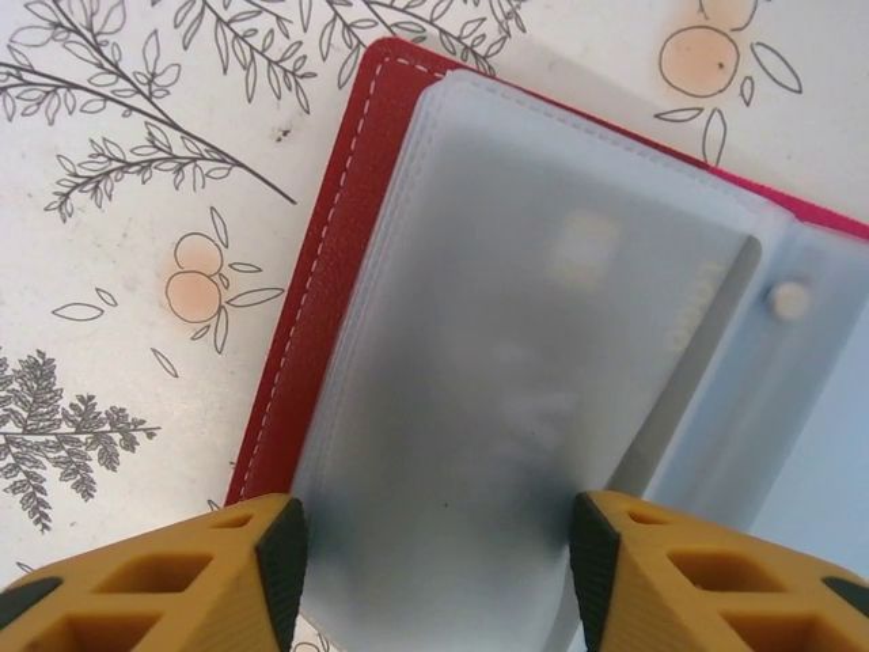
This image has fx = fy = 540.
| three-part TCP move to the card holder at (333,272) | 2 centimeters to the left, 4 centimeters up, 2 centimeters forward |
